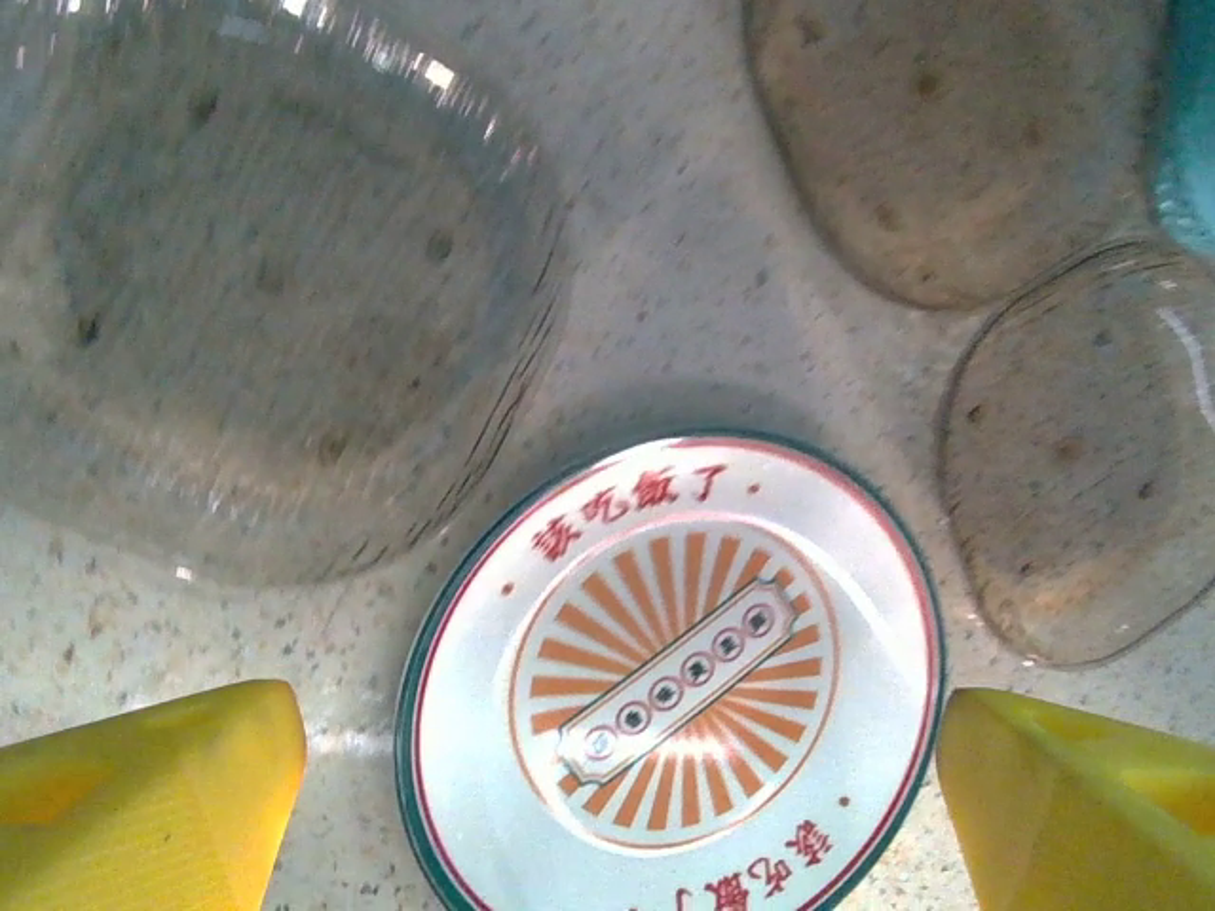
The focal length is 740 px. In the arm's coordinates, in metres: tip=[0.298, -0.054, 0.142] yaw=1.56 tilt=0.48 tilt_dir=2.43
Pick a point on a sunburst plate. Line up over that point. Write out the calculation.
Sunburst plate: at (674, 674)
Going straight down, the gripper lands at: (485, 536)
Error right in the image ≈ 0.063 m
Error up in the image ≈ -0.053 m
Image right, in the arm's axes = (cos(yaw), sin(yaw)) = (cos(1.56), sin(1.56)) = (0.011, 1.000)
Image up, in the arm's axes = (-sin(yaw), cos(yaw)) = (-1.000, 0.011)
Move = error right × image right + error up × image up = 0.063 × (0.011, 1.000) + (-0.053) × (-1.000, 0.011) = (0.054, 0.062) m
Target = tip + move = (0.298, -0.054) + (0.054, 0.062) = (0.352, 0.008) m
Length of the move = √(0.054² + 0.062²) = 0.082 m
Lined up already (within 0.02 m)? 0.082 ≥ 0.02, so no
